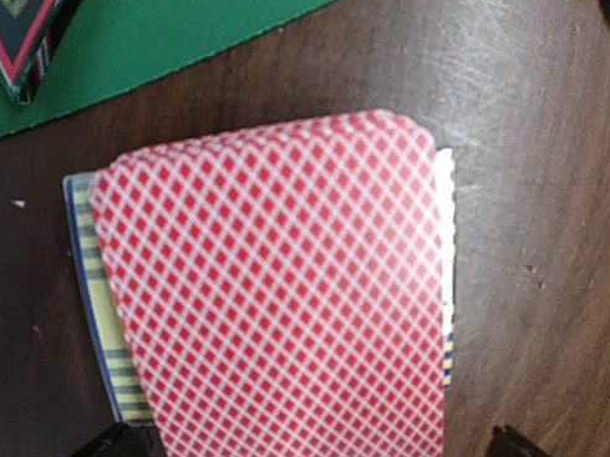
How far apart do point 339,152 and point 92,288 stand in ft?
0.208

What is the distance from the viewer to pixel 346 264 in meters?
0.076

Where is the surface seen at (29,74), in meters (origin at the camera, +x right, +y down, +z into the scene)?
(-0.074, -0.042, 0.090)

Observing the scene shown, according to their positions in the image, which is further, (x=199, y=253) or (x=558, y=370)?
(x=558, y=370)

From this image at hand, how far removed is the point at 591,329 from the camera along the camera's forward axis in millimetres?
129

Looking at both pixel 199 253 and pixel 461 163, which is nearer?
pixel 199 253

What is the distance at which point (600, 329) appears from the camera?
0.424 feet

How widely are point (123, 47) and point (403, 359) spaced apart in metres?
0.102

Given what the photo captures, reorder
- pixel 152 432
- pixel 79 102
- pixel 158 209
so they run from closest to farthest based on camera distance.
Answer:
1. pixel 158 209
2. pixel 79 102
3. pixel 152 432

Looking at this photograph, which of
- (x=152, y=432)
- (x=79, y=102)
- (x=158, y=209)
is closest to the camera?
(x=158, y=209)

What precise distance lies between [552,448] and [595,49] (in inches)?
6.16

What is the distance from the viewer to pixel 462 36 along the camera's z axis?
106 millimetres

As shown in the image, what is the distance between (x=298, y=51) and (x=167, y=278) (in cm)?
6.7

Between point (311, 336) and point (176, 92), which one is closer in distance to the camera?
point (311, 336)

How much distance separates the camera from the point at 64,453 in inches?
4.61

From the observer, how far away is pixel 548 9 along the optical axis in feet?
0.350

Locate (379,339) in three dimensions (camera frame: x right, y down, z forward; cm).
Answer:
(1.5, 2.2, 8.0)

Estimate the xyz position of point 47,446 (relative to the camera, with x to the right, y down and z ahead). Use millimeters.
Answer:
(-92, 77, 116)

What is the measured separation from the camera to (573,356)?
130 mm

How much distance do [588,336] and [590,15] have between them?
116mm

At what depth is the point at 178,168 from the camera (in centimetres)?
7.0

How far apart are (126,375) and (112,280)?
34 millimetres

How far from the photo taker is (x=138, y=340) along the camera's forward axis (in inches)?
2.94
